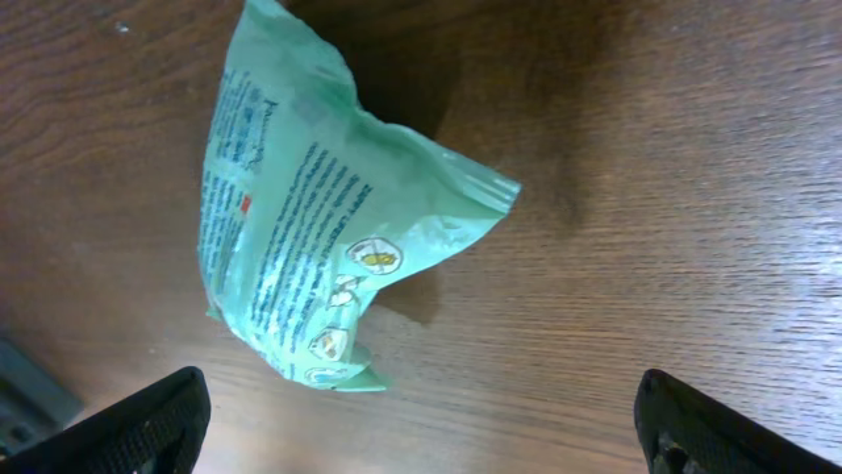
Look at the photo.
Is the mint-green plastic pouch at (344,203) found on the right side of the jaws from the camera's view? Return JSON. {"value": false}
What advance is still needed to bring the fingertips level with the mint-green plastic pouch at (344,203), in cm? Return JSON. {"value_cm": 1.5}
